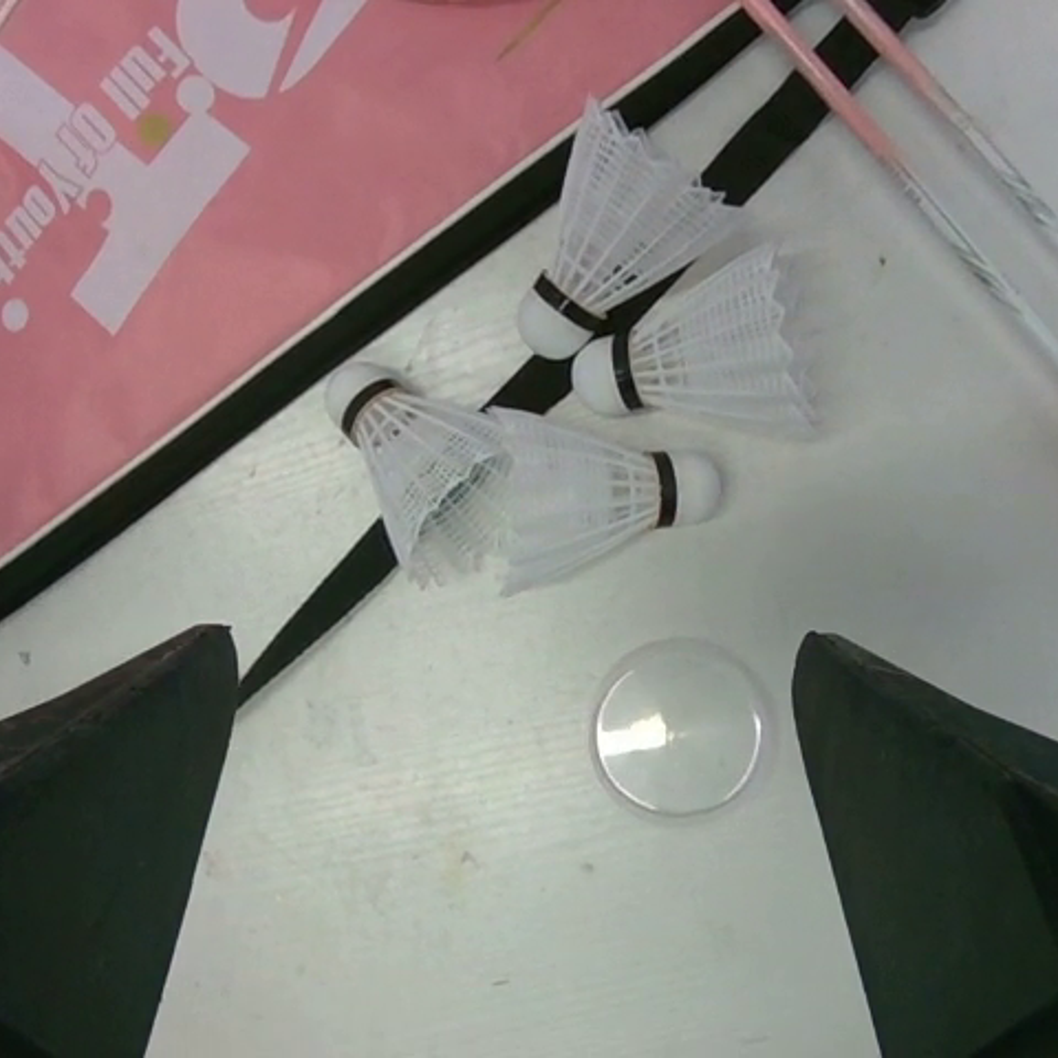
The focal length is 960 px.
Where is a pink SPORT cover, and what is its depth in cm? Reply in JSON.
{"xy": [190, 159], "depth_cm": 33.0}
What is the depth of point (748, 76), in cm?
32.3
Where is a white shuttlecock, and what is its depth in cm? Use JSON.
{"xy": [644, 219], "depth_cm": 28.4}
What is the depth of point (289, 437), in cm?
35.2
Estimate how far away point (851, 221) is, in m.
0.32
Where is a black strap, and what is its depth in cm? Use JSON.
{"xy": [787, 120], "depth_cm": 32.0}
